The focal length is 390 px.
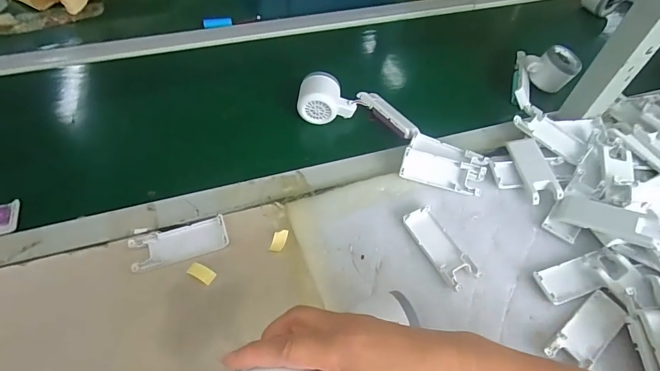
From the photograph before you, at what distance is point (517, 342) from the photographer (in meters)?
0.405

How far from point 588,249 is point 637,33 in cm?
26.3

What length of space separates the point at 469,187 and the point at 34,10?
2.692 feet

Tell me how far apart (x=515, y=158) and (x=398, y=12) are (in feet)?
1.339

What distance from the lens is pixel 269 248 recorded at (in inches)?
17.88

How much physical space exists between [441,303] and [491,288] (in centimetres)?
6.2

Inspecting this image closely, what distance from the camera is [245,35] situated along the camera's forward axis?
0.727m

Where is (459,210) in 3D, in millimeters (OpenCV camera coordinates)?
(163, 31, 490)

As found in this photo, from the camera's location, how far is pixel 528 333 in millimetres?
408

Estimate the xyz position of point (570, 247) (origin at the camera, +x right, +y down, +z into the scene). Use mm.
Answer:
(286, 73, 462)

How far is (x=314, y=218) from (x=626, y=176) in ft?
1.307

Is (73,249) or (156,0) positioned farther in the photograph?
(156,0)

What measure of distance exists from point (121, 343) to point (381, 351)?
28.8 cm

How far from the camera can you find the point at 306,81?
56.4cm

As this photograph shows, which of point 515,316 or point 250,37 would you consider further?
point 250,37

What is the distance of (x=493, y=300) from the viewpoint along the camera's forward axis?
0.429 meters

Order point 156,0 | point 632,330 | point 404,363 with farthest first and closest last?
1. point 156,0
2. point 632,330
3. point 404,363

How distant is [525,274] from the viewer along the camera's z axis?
1.464 feet

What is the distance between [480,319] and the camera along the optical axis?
1.369ft

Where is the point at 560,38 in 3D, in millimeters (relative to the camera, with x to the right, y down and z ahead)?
(523, -332, 880)

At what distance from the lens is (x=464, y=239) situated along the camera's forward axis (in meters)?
0.469

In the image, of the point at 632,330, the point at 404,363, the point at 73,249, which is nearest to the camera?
the point at 404,363
